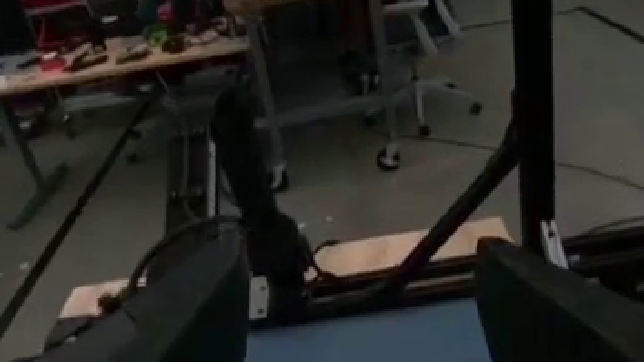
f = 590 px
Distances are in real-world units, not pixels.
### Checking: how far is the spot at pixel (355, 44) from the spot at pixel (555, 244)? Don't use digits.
Two hundred seventy-seven centimetres.

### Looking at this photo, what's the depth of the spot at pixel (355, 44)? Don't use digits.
Three hundred forty-one centimetres.

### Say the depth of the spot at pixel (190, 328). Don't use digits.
Seven centimetres.

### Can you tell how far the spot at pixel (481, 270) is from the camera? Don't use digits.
Eleven centimetres.

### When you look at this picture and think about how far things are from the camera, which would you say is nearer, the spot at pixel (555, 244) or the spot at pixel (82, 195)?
The spot at pixel (555, 244).

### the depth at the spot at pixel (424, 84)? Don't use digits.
Three hundred fifty-five centimetres.

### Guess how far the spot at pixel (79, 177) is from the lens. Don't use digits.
Three hundred fifty-seven centimetres.

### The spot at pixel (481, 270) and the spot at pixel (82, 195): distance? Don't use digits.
Three hundred fifty centimetres.

